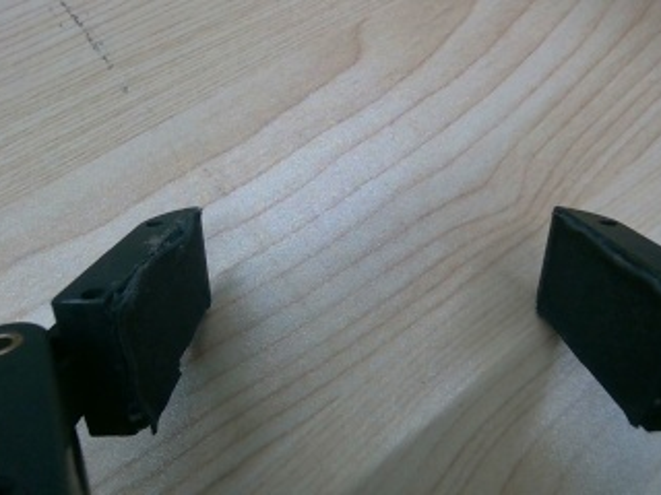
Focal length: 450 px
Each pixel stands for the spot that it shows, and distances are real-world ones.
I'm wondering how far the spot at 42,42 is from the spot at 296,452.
0.138m
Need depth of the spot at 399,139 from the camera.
0.119m
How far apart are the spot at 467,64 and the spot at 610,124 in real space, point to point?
0.043m
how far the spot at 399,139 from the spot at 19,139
0.101m
